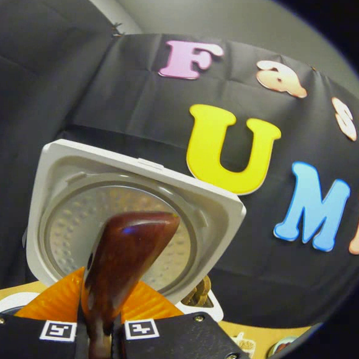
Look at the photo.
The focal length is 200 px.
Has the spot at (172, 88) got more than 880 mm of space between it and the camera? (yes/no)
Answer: no
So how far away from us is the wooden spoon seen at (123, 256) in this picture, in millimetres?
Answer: 63
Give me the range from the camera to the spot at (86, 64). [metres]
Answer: 0.693
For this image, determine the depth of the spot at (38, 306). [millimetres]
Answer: 59
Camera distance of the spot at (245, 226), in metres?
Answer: 0.601
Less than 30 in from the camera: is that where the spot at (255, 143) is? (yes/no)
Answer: yes
